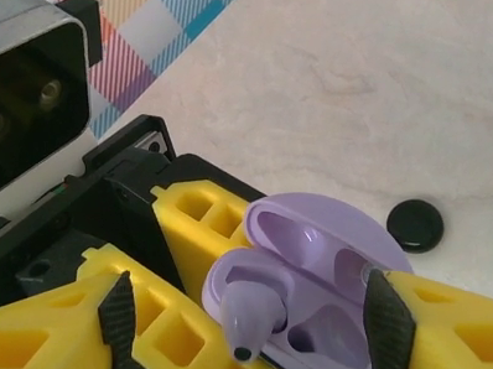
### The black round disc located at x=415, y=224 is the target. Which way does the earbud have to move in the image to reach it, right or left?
Right

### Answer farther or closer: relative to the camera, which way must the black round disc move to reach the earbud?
Closer

